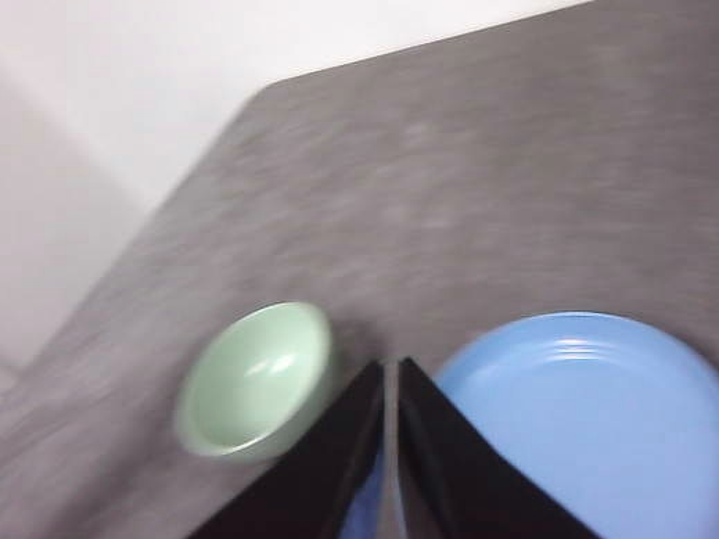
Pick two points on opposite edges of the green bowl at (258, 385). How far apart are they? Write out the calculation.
Physical size ≈ 14.1 cm
Opposite edges: (194, 451), (326, 318)
Size in pixels = √((326 − 194)² + (451 − 318)²) = 187 px
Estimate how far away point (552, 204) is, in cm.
54.2
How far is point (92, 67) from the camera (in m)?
1.110
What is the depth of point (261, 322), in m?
0.556
